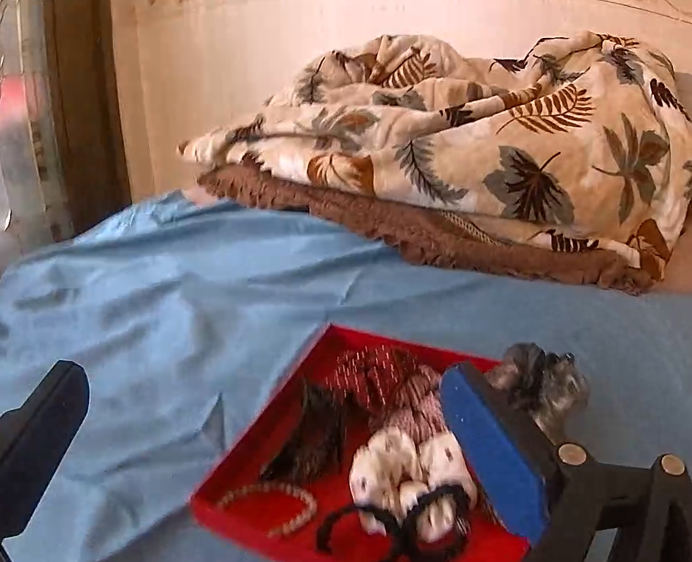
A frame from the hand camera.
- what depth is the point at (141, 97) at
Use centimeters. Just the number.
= 106.5
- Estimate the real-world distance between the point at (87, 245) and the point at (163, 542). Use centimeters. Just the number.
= 52.9
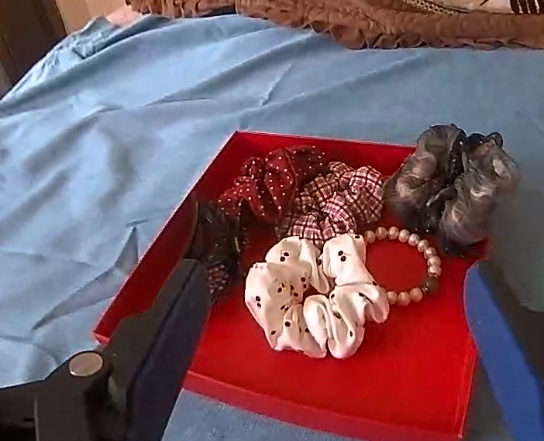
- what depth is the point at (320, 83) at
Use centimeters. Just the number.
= 54.4
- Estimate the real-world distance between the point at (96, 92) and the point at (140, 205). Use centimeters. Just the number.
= 28.2
